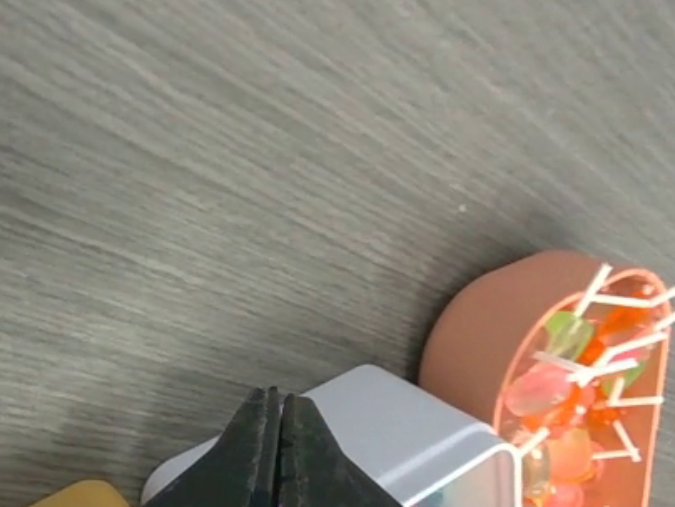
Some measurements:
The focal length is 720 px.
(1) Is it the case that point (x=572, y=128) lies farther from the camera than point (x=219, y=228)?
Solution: Yes
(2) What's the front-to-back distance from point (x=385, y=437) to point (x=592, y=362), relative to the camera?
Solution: 1.6 inches
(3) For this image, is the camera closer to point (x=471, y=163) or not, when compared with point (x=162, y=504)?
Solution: No
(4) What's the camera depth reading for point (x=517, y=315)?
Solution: 9.6 inches
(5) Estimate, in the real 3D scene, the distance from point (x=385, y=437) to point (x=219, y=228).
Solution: 3.1 inches
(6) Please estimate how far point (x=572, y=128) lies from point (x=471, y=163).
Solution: 2.2 inches
